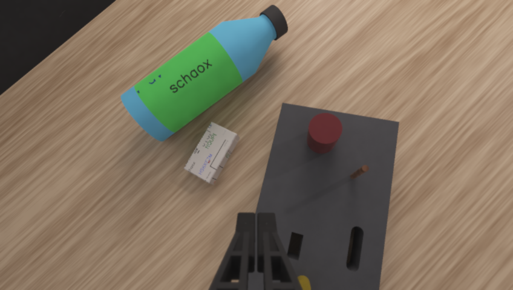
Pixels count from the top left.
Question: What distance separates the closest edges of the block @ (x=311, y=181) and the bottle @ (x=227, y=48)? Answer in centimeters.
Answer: 5 cm.

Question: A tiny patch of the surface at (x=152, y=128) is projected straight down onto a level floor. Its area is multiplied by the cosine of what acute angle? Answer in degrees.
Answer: 62 degrees.

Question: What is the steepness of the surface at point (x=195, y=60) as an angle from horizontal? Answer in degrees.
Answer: 9 degrees.

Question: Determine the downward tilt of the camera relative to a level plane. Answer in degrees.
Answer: 72 degrees.

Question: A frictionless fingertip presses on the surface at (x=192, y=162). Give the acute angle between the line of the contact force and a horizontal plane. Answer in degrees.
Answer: 90 degrees.

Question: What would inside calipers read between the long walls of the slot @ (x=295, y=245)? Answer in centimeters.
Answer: 1 cm.

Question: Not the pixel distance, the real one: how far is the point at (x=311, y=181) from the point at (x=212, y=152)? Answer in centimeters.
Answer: 10 cm.

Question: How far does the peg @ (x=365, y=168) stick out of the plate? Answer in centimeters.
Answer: 4 cm.

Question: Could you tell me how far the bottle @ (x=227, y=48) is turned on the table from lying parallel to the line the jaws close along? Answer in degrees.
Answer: 37 degrees.

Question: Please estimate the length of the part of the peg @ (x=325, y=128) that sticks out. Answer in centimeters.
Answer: 3 cm.

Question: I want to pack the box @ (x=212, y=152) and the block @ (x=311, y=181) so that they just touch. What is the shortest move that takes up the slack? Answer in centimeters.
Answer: 4 cm.

